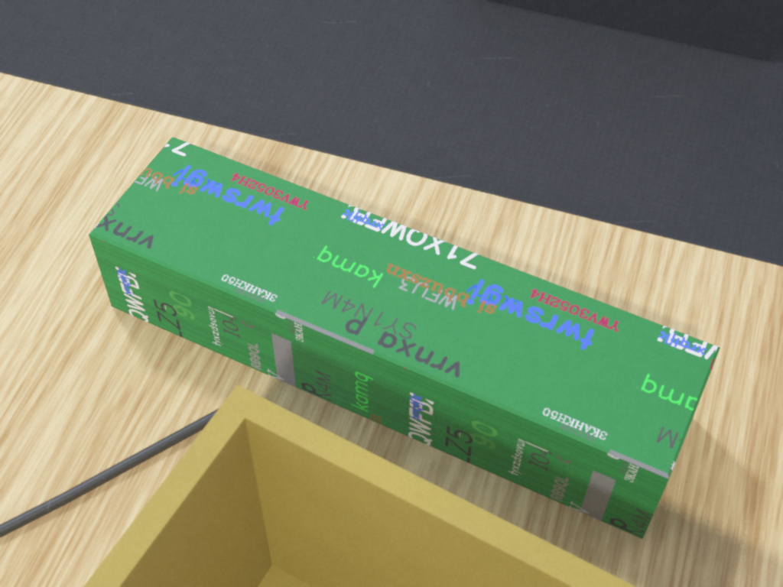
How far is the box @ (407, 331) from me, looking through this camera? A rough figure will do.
Somewhere near 31 cm.
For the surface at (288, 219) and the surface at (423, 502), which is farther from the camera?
The farther one is the surface at (288, 219).
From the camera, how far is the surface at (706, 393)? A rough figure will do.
Depth: 35 cm.
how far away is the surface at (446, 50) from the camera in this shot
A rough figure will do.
I'd estimate 161 cm.
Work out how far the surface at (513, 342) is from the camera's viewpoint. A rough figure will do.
Estimated at 31 cm.
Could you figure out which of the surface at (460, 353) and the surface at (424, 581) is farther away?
Looks like the surface at (460, 353).
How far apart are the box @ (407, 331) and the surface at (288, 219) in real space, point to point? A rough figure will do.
Around 5 cm.
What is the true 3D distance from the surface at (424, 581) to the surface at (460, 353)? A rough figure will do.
approx 7 cm
